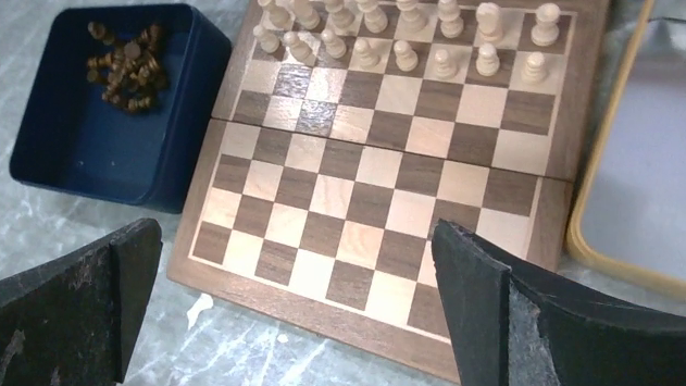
With the gripper as reference, the metal tray seen at <669, 216> sits to the right.
To line up with the blue tray seen at <102, 153>, the gripper must shift left.
The gap from the gripper tips to the board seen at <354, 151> is around 9 in.
